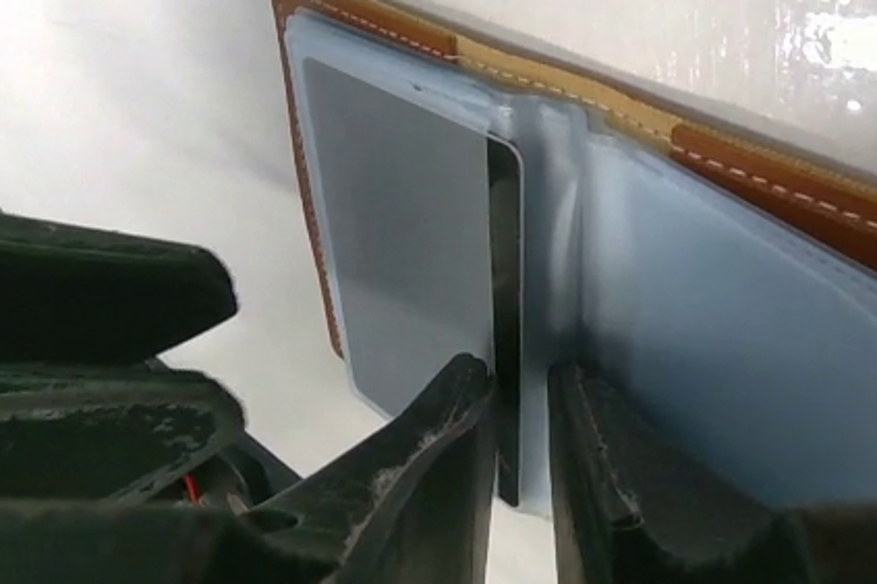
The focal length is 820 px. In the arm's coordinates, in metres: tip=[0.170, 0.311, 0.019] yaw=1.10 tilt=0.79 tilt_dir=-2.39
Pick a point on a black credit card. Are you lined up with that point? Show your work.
Black credit card: at (506, 245)
Spot straight below the gripper: (524, 370)
Error right in the picture ≈ -0.004 m
Error up in the picture ≈ 0.026 m
Picture right, in the arm's axes = (cos(yaw), sin(yaw)) = (cos(1.10), sin(1.10)) = (0.454, 0.891)
Picture up, in the arm's axes = (-sin(yaw), cos(yaw)) = (-0.891, 0.454)
Move = error right × picture right + error up × picture up = -0.004 × (0.454, 0.891) + 0.026 × (-0.891, 0.454) = (-0.025, 0.008) m
Goal = tip + move = (0.170, 0.311) + (-0.025, 0.008) = (0.145, 0.319) m
Distance to move = √((-0.025)² + 0.008²) = 0.026 m
Lined up (within 0.02 m)? 0.026 ≥ 0.02, so no
